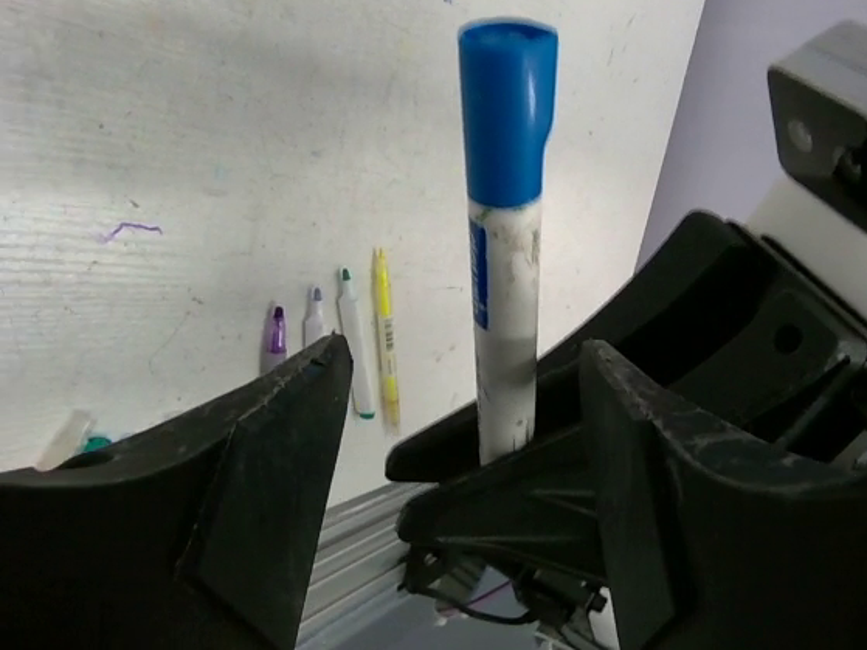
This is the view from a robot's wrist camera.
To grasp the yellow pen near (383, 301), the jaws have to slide left.
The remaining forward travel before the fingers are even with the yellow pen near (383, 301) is 6.2 inches.
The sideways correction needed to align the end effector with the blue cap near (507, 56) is 0.3 inches right.
